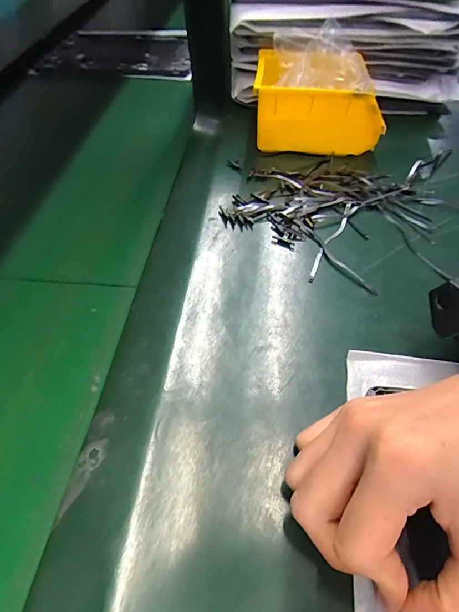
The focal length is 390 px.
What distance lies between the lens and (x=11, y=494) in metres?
0.224

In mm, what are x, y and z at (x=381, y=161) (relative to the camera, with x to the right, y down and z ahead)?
(212, -203, 543)

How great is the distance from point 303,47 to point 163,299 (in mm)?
328

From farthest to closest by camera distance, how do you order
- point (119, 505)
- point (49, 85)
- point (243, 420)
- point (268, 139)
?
point (49, 85), point (268, 139), point (243, 420), point (119, 505)

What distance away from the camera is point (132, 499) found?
211mm

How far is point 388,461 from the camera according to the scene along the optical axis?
0.155 m

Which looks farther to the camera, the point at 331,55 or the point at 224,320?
the point at 331,55

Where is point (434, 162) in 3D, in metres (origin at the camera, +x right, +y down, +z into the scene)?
(0.224, -0.157, 0.423)

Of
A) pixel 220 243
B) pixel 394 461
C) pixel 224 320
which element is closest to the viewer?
pixel 394 461

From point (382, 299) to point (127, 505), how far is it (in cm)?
23.0

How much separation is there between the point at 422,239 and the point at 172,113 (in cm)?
33.7

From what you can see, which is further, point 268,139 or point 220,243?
point 268,139

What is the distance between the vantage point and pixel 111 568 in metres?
0.190

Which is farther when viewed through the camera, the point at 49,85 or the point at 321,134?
the point at 49,85

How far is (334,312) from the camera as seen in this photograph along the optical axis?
0.302 meters

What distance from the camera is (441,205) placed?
0.381 m

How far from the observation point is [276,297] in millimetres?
308

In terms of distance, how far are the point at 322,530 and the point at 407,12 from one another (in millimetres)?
516

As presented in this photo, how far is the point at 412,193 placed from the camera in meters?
0.390

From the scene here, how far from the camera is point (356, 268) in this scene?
0.326 meters

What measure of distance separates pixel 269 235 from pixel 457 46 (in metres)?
0.352

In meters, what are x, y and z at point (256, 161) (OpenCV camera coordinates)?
(0.029, -0.156, 0.421)

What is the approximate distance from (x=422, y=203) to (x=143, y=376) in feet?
1.039
